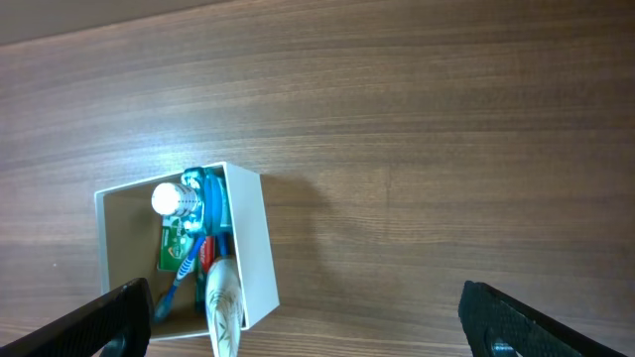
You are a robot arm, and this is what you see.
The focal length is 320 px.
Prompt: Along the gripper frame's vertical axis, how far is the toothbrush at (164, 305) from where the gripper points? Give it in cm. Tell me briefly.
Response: Go 28.0 centimetres down.

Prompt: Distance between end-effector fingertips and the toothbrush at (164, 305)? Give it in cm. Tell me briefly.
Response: Around 43.8 centimetres, I'd say.

